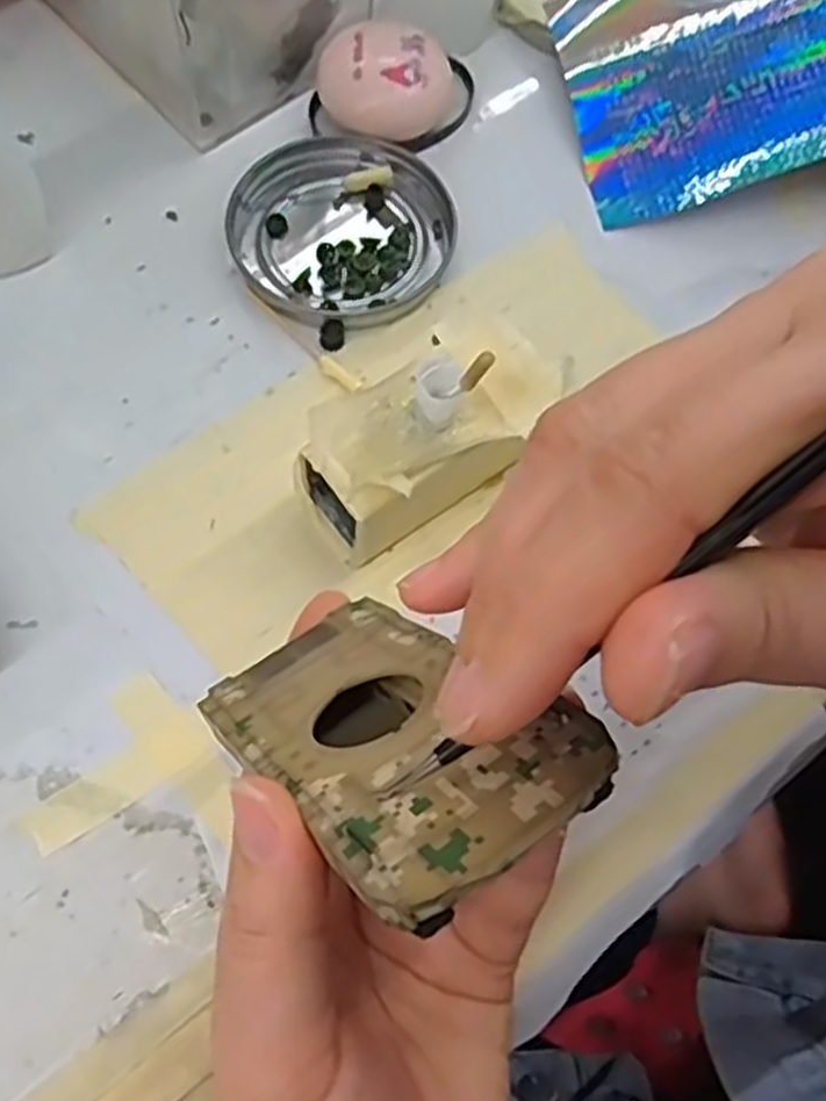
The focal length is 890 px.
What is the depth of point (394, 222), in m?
0.31
